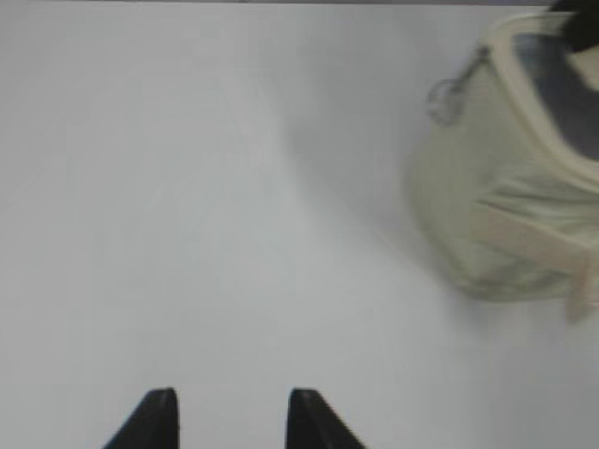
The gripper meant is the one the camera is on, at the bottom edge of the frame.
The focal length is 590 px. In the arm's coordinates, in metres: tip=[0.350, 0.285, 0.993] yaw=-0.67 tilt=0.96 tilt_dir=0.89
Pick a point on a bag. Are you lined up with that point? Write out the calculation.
Bag: pixel (505, 186)
Where the gripper would land if lowered vertically: below the image
Error right in the image: about 0.169 m
Error up in the image: about 0.204 m
Image right, in the arm's axes = (cos(yaw), sin(yaw)) = (cos(-0.67), sin(-0.67)) = (0.784, -0.621)
Image up, in the arm's axes = (-sin(yaw), cos(yaw)) = (0.621, 0.784)
Move = error right * image right + error up * image up = 0.169 * (0.784, -0.621) + 0.204 * (0.621, 0.784) = (0.259, 0.055) m
New position = tip + move = (0.350, 0.285) + (0.259, 0.055) = (0.609, 0.340) m
Distance to move = sqrt(0.259^2 + 0.055^2) = 0.265 m
Lined up (within 0.02 m)? 0.265 >= 0.02, so no
